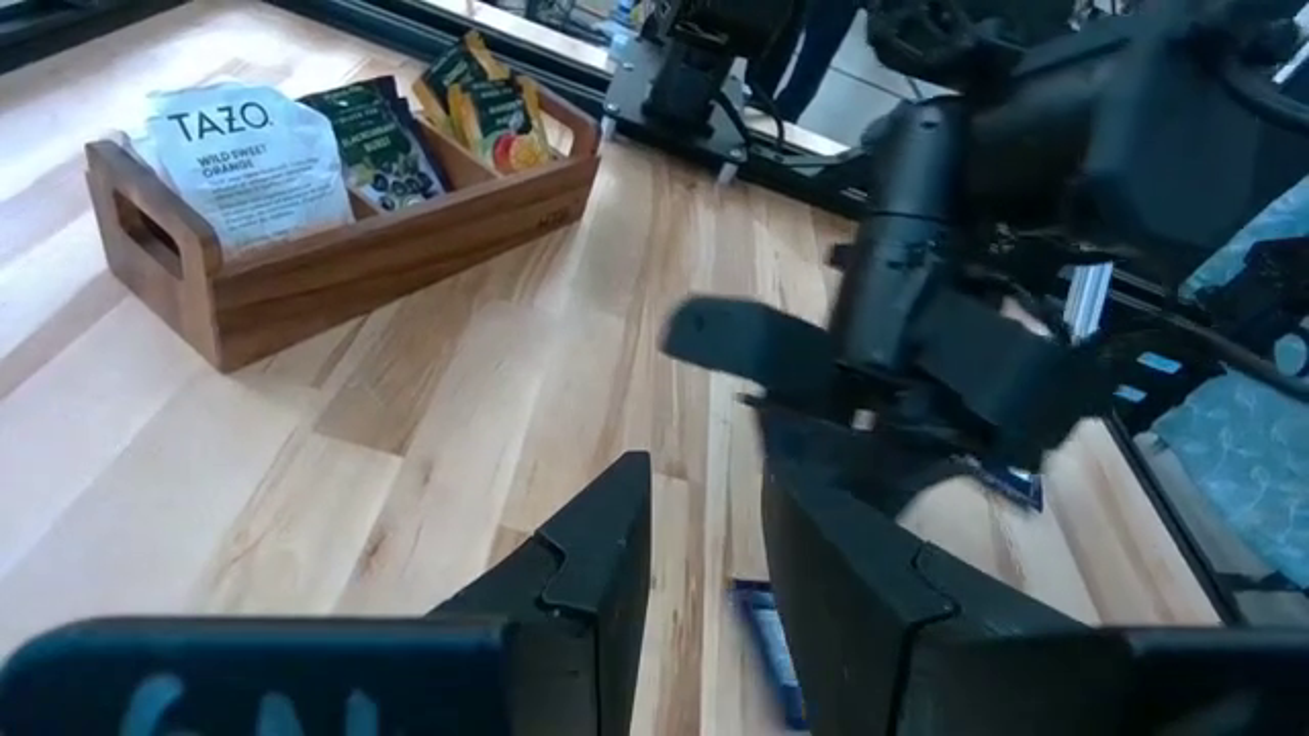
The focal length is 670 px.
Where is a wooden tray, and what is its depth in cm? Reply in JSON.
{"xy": [242, 305], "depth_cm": 25.8}
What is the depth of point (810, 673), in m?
0.08
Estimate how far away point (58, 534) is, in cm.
20.8
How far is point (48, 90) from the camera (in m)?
0.35
